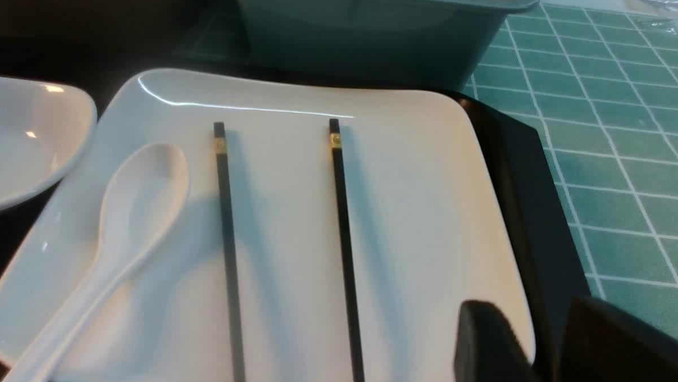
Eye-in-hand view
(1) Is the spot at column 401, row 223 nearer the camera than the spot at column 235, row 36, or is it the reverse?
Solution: The spot at column 401, row 223.
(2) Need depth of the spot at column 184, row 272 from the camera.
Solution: 26.3 cm.
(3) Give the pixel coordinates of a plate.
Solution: column 437, row 216
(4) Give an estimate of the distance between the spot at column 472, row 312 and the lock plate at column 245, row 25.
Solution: I can't tell, because I don't see any lock plate.
